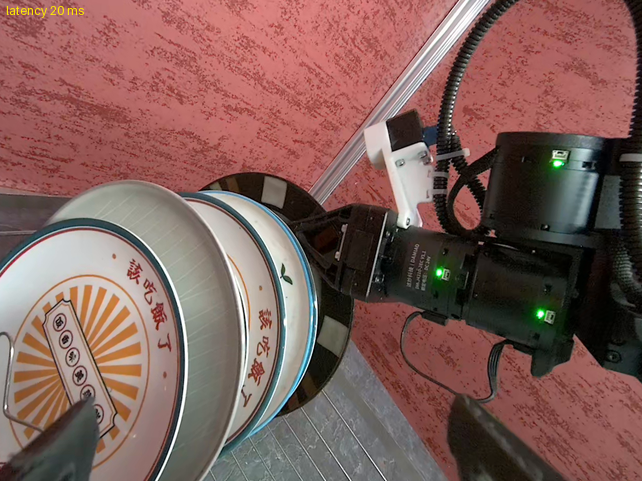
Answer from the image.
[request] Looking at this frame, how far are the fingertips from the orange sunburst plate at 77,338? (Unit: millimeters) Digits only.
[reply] 190
